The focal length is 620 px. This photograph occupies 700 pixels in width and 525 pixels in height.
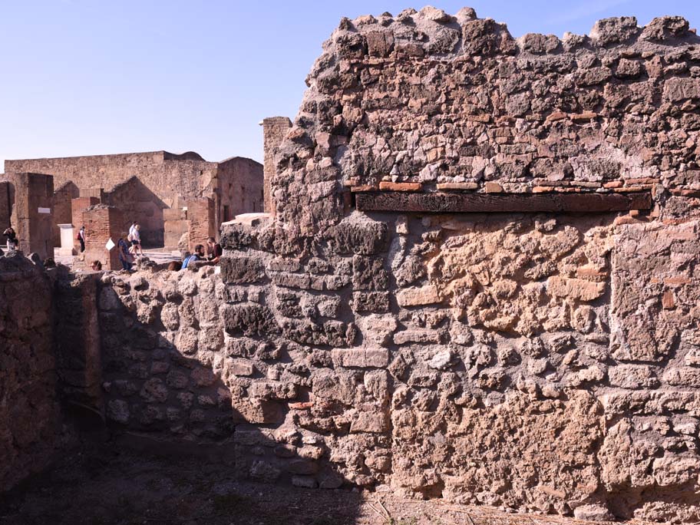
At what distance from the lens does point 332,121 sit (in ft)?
13.0

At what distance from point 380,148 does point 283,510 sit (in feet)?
7.73

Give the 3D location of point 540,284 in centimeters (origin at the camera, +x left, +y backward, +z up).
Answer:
(-116, -373, -13)

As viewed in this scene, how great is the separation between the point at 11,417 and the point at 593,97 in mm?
4287

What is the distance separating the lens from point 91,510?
3949 millimetres

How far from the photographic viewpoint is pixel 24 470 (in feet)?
14.3

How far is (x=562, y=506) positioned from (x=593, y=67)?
264cm

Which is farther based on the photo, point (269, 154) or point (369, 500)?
point (269, 154)

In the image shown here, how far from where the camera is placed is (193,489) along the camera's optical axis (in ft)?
13.8

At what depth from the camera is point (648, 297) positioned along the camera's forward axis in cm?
356

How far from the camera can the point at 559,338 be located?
3.68 meters

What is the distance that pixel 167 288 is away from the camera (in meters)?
4.70

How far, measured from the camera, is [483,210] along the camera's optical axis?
12.2 ft

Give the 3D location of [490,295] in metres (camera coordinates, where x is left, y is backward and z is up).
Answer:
(-0.87, -3.80, -0.20)

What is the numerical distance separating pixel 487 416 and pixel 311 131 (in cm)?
213

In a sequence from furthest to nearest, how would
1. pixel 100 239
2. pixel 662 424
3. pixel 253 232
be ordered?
pixel 100 239
pixel 253 232
pixel 662 424

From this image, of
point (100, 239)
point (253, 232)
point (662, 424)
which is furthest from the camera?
point (100, 239)

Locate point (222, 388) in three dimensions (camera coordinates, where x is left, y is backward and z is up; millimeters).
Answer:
(932, -4566, -927)

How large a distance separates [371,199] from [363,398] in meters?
1.28

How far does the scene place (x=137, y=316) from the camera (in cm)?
479

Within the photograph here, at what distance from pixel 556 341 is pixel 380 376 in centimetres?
111

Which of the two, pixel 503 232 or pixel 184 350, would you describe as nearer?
pixel 503 232

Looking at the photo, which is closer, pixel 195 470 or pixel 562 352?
pixel 562 352
